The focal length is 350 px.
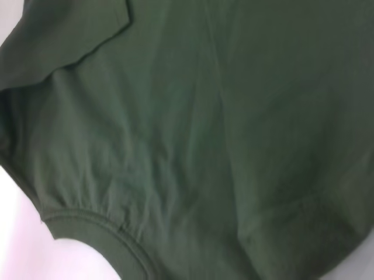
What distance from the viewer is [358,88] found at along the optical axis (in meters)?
0.19

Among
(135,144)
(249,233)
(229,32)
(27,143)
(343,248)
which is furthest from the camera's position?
(27,143)

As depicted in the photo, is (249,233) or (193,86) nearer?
(249,233)

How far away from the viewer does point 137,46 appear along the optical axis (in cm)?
31.1

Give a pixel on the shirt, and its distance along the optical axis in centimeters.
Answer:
(204,129), 25.3 centimeters

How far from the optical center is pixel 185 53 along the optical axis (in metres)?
0.28

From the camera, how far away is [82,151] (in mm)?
335

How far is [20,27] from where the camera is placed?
38.0 centimetres

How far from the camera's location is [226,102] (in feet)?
0.81

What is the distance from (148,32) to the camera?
304mm

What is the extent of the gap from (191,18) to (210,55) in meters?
0.04

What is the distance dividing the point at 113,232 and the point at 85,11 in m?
0.22

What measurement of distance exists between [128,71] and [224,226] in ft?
0.53

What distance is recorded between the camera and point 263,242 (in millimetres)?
214

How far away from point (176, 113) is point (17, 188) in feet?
0.81

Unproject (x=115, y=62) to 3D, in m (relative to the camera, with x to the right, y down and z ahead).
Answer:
(-0.068, -0.072, 0.325)

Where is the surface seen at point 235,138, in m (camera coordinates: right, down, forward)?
(0.030, -0.002, 0.236)
